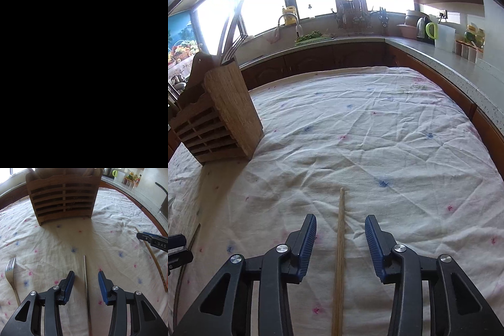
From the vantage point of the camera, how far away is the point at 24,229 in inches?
6.35

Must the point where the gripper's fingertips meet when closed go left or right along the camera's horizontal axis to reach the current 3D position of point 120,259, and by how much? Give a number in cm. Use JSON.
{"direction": "right", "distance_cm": 7.1}

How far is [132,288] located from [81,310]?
0.332ft

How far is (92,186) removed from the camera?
0.12 metres

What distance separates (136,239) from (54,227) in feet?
0.71

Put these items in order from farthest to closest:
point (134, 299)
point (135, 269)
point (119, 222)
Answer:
point (119, 222), point (135, 269), point (134, 299)

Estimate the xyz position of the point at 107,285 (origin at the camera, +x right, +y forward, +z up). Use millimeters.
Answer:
(27, 83, -39)

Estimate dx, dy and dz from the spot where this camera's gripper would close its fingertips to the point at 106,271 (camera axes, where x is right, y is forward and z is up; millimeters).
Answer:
(38, 4, 1)

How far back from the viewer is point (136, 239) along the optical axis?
18.7 centimetres

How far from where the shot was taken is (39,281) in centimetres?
11.2

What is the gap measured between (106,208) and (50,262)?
0.801 ft

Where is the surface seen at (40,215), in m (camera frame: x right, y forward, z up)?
(-0.101, 0.150, 0.085)

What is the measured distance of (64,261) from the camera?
13.5cm

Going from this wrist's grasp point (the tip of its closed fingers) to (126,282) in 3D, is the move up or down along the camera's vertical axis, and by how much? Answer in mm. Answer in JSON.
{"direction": "down", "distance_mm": 21}

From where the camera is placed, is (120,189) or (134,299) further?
(120,189)

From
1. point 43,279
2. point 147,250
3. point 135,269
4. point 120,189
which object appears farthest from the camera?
point 120,189

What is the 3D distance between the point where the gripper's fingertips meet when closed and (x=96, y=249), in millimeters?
53

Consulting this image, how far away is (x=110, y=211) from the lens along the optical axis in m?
0.24

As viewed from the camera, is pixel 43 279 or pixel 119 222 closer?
pixel 43 279

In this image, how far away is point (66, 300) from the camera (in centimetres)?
7.1

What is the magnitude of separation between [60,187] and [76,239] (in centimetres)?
11.3

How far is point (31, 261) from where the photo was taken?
0.412 feet

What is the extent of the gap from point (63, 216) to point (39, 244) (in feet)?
0.29

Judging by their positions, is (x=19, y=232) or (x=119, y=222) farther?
(x=119, y=222)

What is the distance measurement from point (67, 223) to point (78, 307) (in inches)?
6.93

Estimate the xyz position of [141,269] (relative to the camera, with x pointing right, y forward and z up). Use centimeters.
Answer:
(13.1, 14.4, -3.8)

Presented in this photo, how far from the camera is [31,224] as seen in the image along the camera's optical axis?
0.17m
